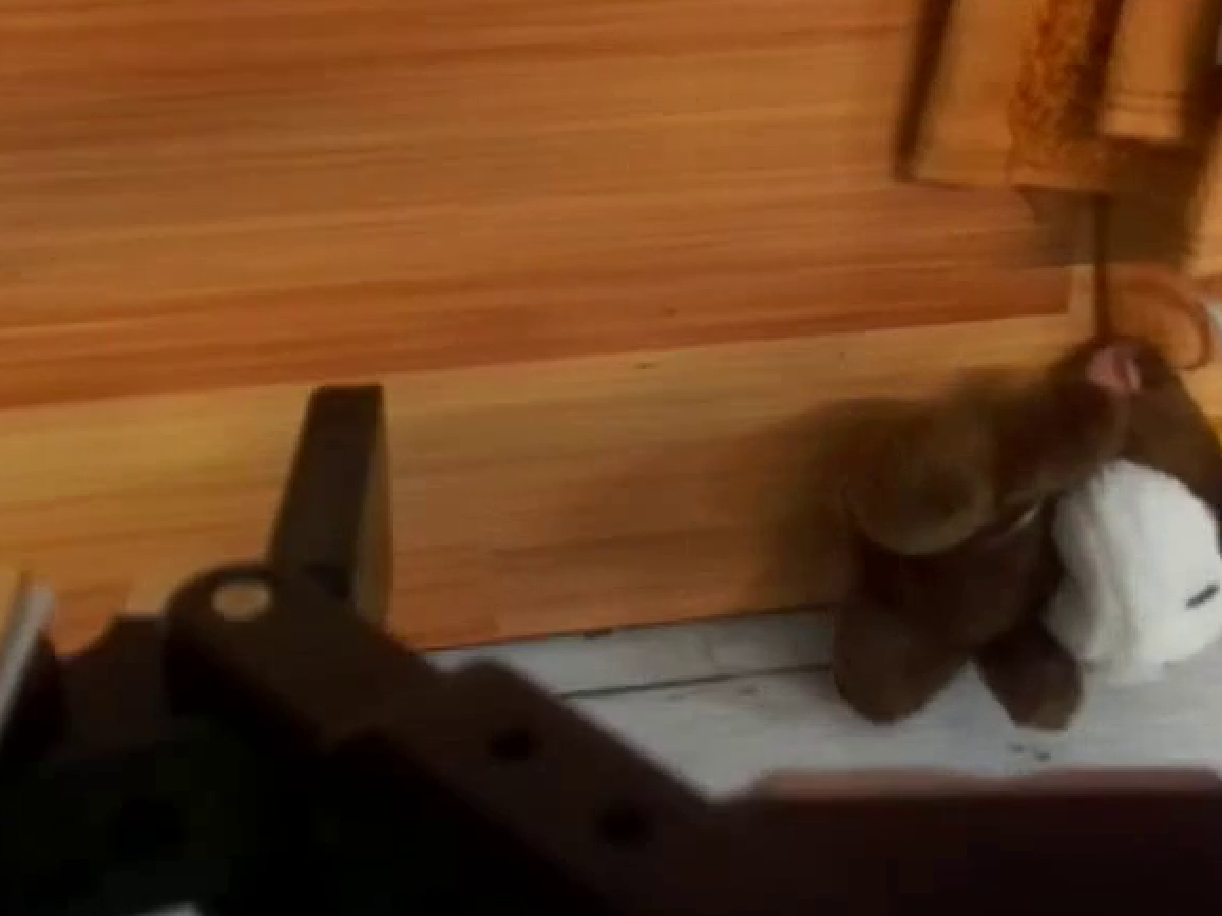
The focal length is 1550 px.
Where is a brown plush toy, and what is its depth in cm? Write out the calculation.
Pixel: (959, 465)
Edges: (1024, 378), (1032, 724)
Span in the image = √((1032 - 1024)² + (724 - 378)²) = 346 px
True span ≈ 4.8 cm
Distance = focal length × true span / span in the image = 1550 × 4.8 / 346 = 21.5 cm
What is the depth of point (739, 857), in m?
0.079
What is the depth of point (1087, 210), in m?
0.224
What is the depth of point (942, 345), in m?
0.229
